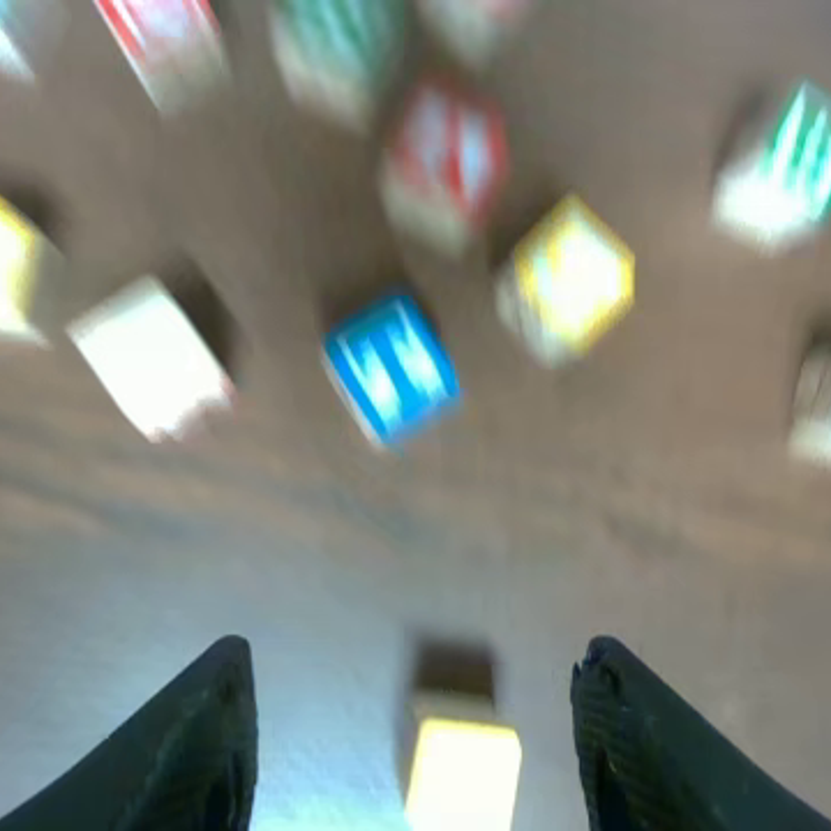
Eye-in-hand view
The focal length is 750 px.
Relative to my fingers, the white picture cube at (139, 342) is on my left.
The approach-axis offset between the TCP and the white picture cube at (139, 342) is 13.1 centimeters.
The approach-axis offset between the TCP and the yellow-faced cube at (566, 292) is 15.6 centimeters.
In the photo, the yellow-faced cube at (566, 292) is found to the right of the gripper.
